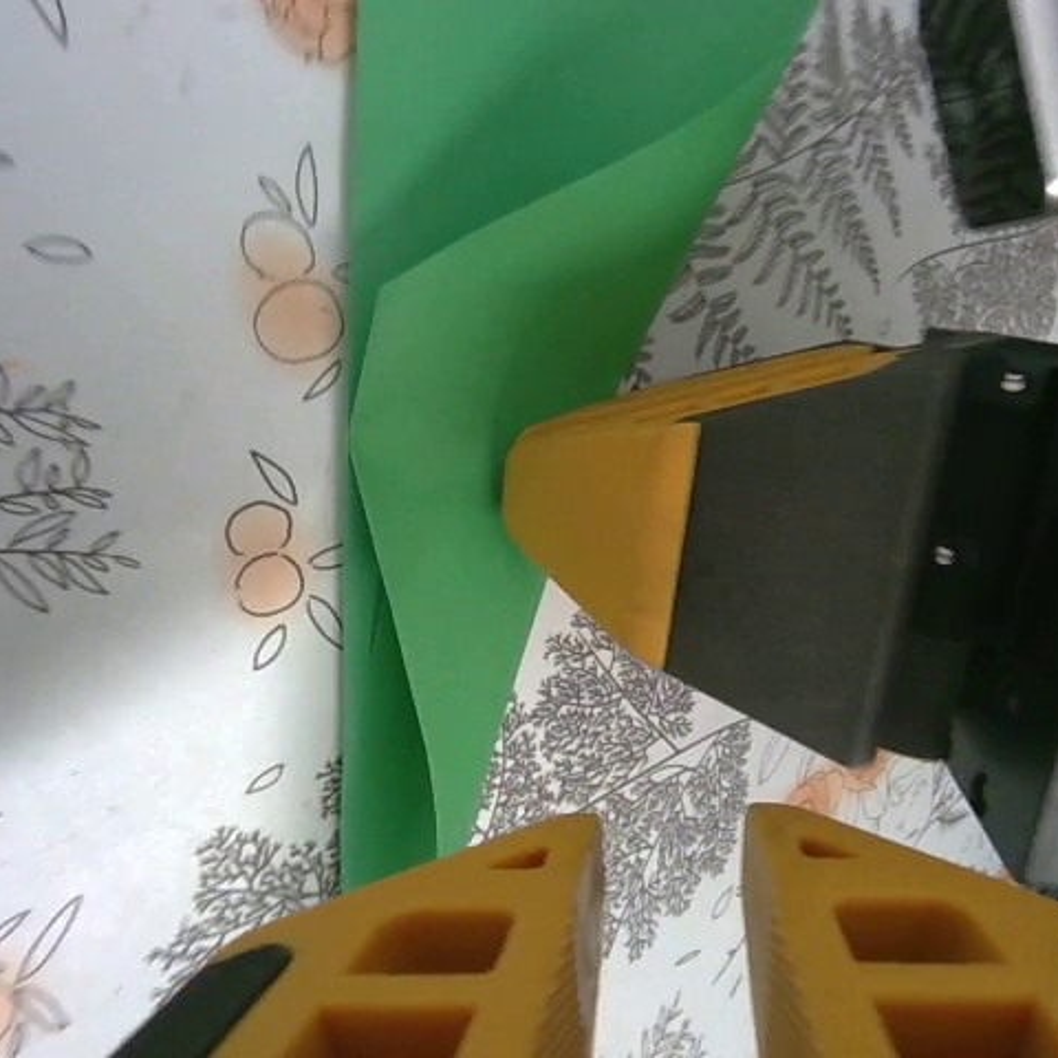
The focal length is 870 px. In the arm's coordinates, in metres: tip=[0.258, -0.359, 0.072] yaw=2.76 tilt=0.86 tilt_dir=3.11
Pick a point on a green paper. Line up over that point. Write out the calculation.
Green paper: at (545, 144)
Going straight down, the gripper lands at: (383, 710)
Gap right in the picture ≈ 0.036 m
Gap up in the picture ≈ 0.090 m
Picture right, in the arm's axes = (cos(yaw), sin(yaw)) = (cos(2.76), sin(2.76)) = (-0.928, 0.372)
Picture up, in the arm's axes = (-sin(yaw), cos(yaw)) = (-0.372, -0.928)
Move = gap right × picture right + gap up × picture up = 0.036 × (-0.928, 0.372) + 0.090 × (-0.372, -0.928) = (-0.067, -0.070) m
New position = tip + move = (0.258, -0.359) + (-0.067, -0.070) = (0.191, -0.429) m
Distance to move = √((-0.067)² + (-0.070)²) = 0.097 m
Lined up already (within 0.02 m)? 0.097 ≥ 0.02, so no
